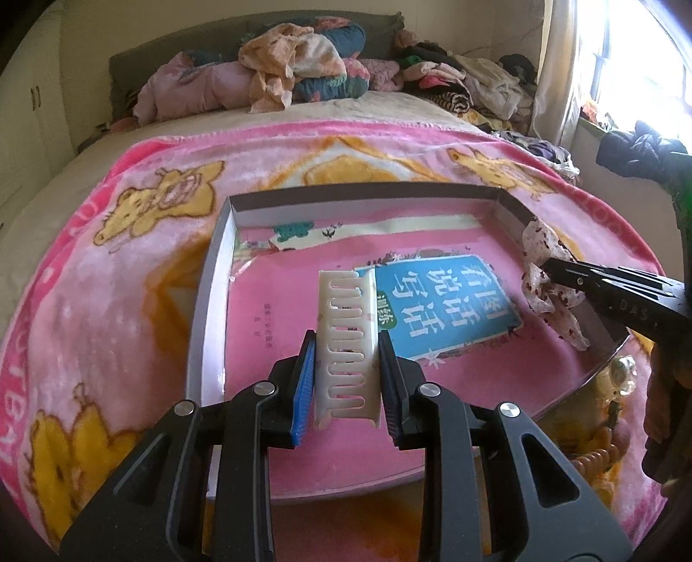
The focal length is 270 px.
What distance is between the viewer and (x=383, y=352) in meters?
0.099

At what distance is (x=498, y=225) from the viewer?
0.892 ft

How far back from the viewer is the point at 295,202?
0.237m

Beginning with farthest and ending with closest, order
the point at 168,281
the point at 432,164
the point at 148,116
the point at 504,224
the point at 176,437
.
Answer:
1. the point at 148,116
2. the point at 432,164
3. the point at 504,224
4. the point at 168,281
5. the point at 176,437

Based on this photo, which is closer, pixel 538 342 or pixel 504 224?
pixel 538 342

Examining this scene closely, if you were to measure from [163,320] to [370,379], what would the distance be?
0.155 meters

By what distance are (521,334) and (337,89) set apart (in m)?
1.059

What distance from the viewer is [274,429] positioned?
0.060 m

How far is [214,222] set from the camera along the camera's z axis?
0.818 ft

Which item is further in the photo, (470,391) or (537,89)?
(537,89)

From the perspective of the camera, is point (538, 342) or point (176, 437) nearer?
point (176, 437)

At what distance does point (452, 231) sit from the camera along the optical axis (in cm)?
25.3

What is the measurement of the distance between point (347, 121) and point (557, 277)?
525 mm

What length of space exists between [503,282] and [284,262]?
18.8 cm

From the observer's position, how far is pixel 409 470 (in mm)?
106

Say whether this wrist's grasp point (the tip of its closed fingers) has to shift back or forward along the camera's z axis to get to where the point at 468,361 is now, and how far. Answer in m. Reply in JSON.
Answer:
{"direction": "forward", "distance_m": 0.021}

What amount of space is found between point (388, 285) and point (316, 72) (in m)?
0.990

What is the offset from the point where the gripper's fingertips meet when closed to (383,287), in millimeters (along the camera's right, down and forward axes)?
(28, -26, 63)

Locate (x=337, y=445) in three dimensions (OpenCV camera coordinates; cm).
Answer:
(-0.4, 8.7, 11.7)

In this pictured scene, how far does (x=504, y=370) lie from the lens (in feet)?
0.481

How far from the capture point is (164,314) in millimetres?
163

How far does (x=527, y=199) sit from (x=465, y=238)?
20.5 cm

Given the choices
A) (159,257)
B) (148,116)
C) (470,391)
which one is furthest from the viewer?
(148,116)

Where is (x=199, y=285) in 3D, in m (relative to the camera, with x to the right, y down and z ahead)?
(-0.088, 0.006, 0.144)

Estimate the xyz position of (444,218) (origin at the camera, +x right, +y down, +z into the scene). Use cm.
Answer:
(10.7, -6.1, 26.7)

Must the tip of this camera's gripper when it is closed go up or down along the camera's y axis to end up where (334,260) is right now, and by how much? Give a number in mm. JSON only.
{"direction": "up", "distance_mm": 46}

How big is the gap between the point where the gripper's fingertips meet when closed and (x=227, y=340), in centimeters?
8.1
